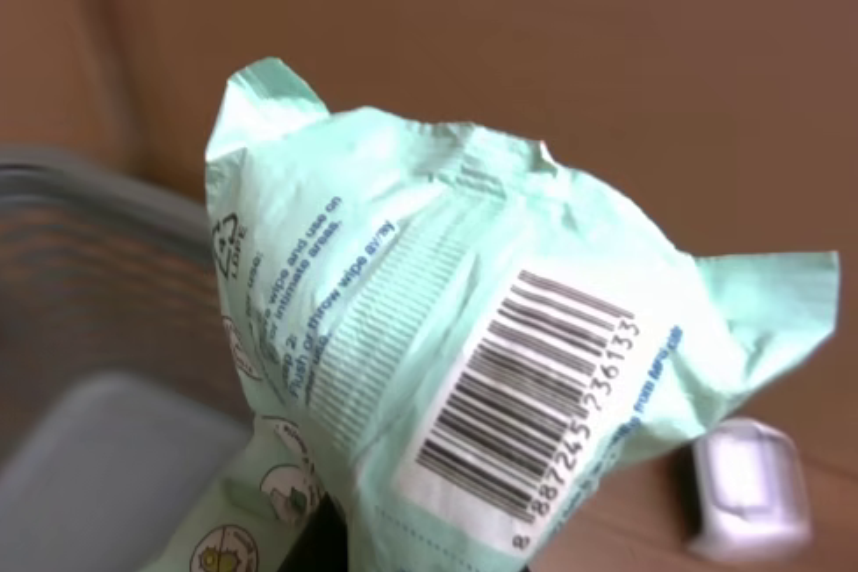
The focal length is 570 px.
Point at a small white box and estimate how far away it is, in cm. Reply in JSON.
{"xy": [744, 455], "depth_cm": 56.3}
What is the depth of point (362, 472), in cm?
7.0
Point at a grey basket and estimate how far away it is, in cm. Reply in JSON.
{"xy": [27, 269], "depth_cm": 47.0}
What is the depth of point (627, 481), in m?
0.623
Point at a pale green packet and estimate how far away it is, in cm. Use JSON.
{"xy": [492, 344], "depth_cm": 6.8}
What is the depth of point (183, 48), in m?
0.573
